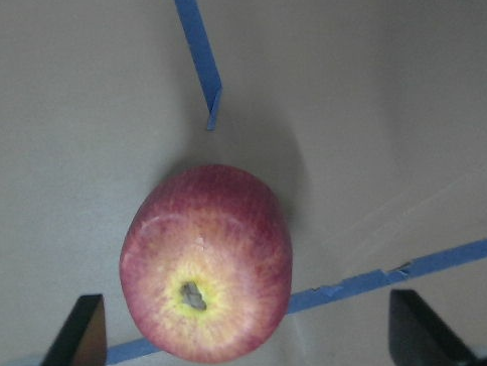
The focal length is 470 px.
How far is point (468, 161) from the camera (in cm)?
22.8
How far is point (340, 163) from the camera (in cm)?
23.0
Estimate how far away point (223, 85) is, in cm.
22.6
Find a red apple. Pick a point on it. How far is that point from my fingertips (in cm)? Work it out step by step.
Where the fingertips would meet: at (243, 302), depth ≈ 16.0 cm
Red apple: at (205, 257), depth ≈ 17.3 cm
Forward = object depth - fingertip depth = 17.3 - 16.0 = 1.3 cm
Right of the fingertips ≈ -1.3 cm
Down from the fingertips ≈ -1.2 cm
Distance = sqrt(forward^2 + right^2 + down^2) = sqrt(1.3^2 + (-1.3)^2 + (-1.2)^2) = 2.2 cm
